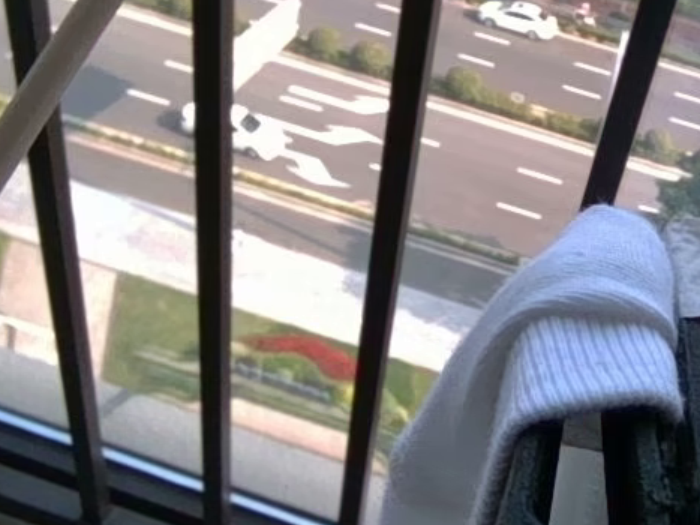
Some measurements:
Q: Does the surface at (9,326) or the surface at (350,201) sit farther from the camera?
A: I think the surface at (9,326).
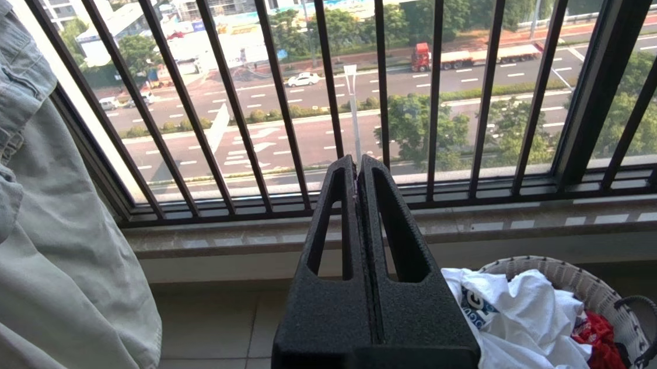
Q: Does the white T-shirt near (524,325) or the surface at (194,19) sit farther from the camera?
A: I think the surface at (194,19).
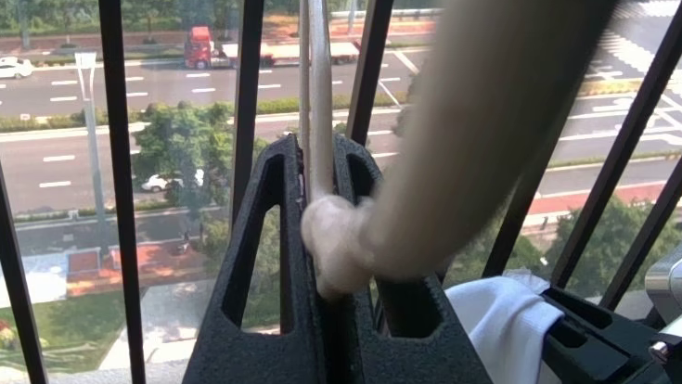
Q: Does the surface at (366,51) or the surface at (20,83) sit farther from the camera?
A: I think the surface at (366,51).
